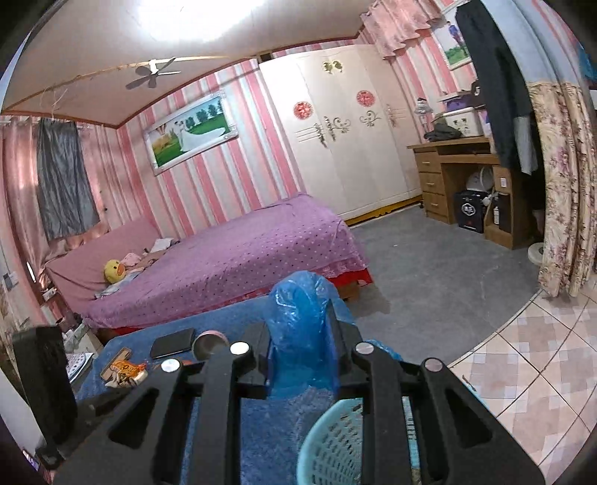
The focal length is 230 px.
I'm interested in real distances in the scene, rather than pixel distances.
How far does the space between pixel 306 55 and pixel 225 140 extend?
1513mm

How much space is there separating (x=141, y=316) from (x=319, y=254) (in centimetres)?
118.4

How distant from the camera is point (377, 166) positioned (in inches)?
94.67

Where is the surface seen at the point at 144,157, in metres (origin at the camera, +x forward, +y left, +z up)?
(2.608, 2.256, 1.275)

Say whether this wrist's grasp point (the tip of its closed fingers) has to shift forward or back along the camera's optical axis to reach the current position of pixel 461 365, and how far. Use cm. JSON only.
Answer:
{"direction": "forward", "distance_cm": 49.5}

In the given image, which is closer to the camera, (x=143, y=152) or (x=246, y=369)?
(x=246, y=369)

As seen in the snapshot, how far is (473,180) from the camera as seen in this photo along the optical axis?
1434 mm

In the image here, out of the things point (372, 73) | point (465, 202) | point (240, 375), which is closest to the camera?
point (240, 375)

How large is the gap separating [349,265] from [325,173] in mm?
1502

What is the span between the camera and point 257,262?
45.04 inches

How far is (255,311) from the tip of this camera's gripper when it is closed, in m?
0.468

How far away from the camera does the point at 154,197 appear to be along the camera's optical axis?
2805 mm

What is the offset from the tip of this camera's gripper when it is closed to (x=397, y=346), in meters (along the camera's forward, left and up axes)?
(0.751, -0.433, -0.407)

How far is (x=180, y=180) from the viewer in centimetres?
279.8

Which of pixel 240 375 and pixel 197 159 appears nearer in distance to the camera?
pixel 240 375

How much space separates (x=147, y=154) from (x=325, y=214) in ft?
9.498

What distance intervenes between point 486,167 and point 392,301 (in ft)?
4.016

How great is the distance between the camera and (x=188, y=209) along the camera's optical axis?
9.612 feet

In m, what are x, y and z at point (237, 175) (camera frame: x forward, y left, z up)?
(2.882, 0.818, 0.931)

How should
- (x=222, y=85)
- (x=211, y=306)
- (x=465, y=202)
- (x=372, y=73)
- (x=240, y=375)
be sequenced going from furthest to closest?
(x=222, y=85) > (x=372, y=73) > (x=465, y=202) > (x=211, y=306) > (x=240, y=375)

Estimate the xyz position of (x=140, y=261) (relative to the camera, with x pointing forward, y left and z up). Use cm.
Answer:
(210.6, 176.8, -18.1)

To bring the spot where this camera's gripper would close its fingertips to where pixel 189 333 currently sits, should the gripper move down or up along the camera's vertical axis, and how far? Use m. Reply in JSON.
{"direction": "down", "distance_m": 0.200}

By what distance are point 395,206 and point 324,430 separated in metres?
2.649

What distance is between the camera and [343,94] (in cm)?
214.7

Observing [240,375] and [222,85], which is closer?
[240,375]

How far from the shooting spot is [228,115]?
2614 millimetres

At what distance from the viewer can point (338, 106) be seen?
218.7 centimetres
